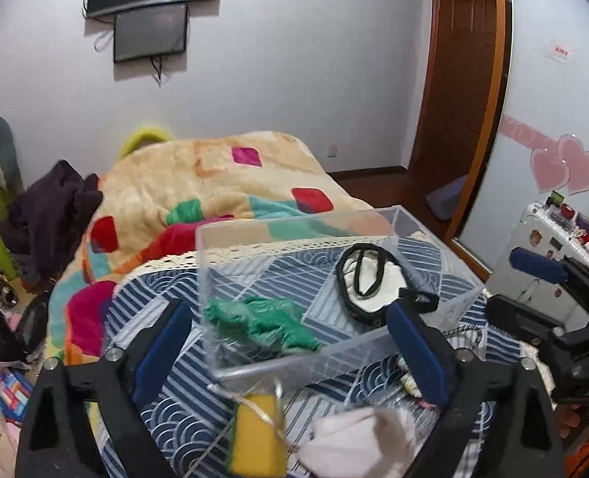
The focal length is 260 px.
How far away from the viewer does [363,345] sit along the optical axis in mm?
165

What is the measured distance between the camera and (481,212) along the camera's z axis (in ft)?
3.575

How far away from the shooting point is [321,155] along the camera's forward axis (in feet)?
5.948

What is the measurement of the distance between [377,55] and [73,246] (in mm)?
2057

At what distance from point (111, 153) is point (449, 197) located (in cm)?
214.0

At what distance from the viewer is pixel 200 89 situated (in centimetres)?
116.8

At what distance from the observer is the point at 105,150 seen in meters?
1.088

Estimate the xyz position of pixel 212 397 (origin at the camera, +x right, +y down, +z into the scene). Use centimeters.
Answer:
(-6.7, 13.2, 17.6)

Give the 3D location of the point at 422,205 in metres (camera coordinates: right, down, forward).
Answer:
(1.004, -0.254, 1.826)

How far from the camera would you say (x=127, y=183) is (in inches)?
22.53

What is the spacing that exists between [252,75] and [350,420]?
5.119 ft

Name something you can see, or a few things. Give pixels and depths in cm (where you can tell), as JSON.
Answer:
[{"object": "white cloth", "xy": [363, 449]}, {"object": "white cabinet", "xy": [526, 240]}, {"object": "yellow sponge", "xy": [256, 437], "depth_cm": 12.6}, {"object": "wooden door", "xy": [461, 86], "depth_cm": 139.1}, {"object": "clear plastic bin", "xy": [416, 228]}, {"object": "green knit sock", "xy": [263, 324], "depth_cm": 14.7}]

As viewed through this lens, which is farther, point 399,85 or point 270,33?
point 399,85

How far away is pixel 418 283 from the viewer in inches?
11.48

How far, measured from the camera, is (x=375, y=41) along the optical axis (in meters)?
1.387

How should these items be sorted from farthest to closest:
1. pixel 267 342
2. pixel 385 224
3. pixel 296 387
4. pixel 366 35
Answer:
pixel 366 35, pixel 385 224, pixel 296 387, pixel 267 342

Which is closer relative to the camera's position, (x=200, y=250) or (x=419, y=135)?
(x=200, y=250)

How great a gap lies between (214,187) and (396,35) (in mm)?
1932
